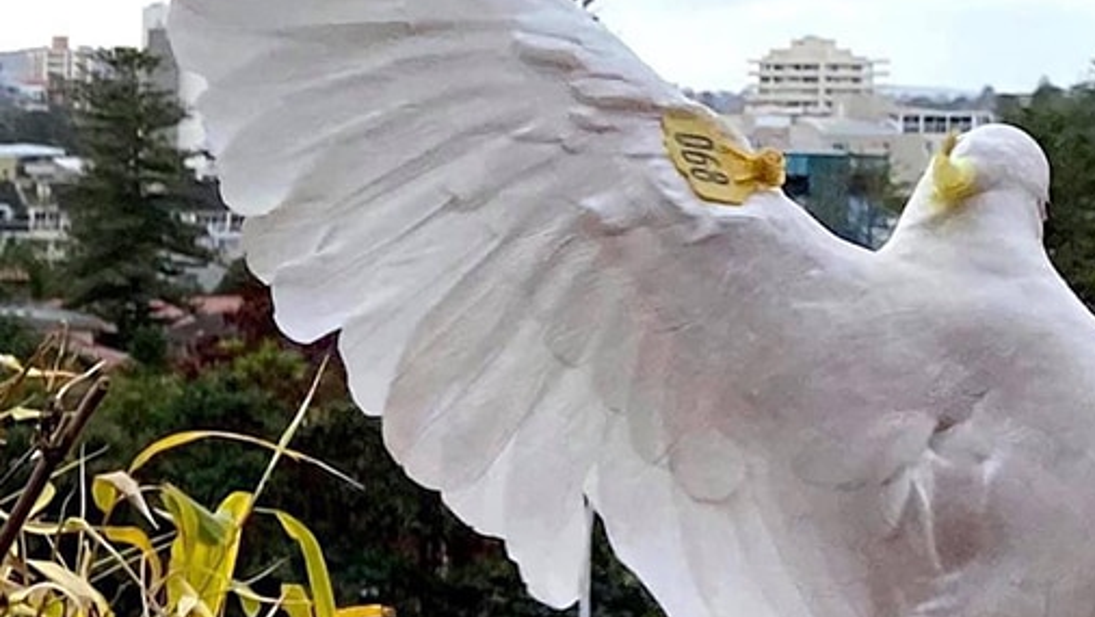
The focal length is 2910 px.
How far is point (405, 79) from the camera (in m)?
1.502
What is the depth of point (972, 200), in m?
1.621
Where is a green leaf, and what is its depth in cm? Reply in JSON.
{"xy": [321, 602], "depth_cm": 183.6}
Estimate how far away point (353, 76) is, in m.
1.502
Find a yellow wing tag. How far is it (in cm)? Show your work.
Pixel: (717, 159)
Endpoints: (663, 126), (780, 187)
Span in pixels = sqrt((780 - 663)^2 + (187 - 126)^2) = 132 px
Real span: about 6.9 cm
Depth = focal length * real span / span in pixels = 2910 * 6.9 / 132 = 152.1 cm
